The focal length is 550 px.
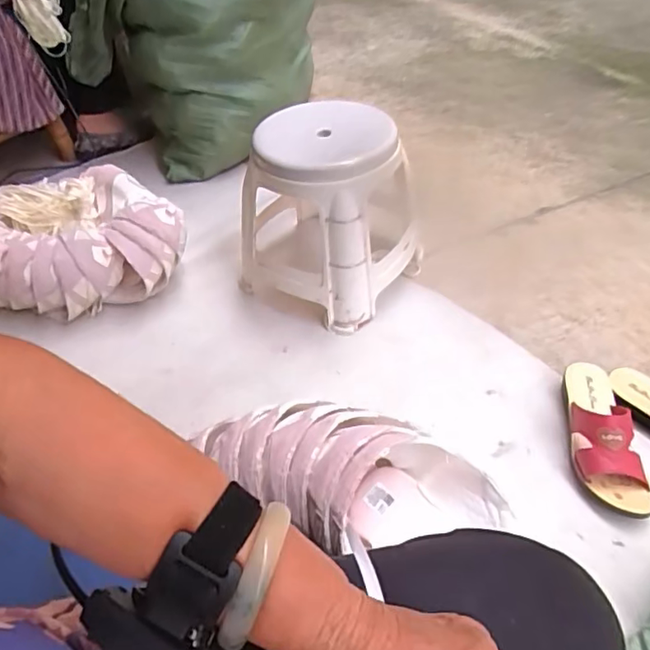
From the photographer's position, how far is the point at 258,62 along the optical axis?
1.24 m

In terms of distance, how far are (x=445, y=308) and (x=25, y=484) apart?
0.84 meters

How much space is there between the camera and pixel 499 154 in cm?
135.6

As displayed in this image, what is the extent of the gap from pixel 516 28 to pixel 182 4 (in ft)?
4.79

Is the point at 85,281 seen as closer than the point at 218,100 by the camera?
Yes

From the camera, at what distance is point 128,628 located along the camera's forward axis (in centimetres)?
27.6

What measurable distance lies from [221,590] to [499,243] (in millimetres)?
1045

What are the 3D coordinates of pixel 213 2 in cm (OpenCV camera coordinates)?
(-23.5, -67.9, 110.0)

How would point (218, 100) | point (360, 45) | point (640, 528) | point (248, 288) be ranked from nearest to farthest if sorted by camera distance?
point (640, 528) < point (248, 288) < point (218, 100) < point (360, 45)

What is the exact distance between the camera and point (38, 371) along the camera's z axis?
0.836 feet

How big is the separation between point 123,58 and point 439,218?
3.225ft

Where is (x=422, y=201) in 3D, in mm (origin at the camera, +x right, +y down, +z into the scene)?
(231, -295, 1300)

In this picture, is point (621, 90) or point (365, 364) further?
point (621, 90)

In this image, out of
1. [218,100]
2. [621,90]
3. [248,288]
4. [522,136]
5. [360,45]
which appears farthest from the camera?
[360,45]

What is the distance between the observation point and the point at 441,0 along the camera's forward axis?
86.26 inches

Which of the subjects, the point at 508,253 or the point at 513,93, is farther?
the point at 513,93

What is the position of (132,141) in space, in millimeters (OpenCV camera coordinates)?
(-544, -518, 1494)

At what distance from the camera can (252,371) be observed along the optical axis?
982mm

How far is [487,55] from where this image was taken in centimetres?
184.7

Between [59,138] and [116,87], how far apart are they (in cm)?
28.1

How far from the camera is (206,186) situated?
1356 millimetres

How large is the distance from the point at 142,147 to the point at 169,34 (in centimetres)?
37.7

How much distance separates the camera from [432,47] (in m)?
1.90
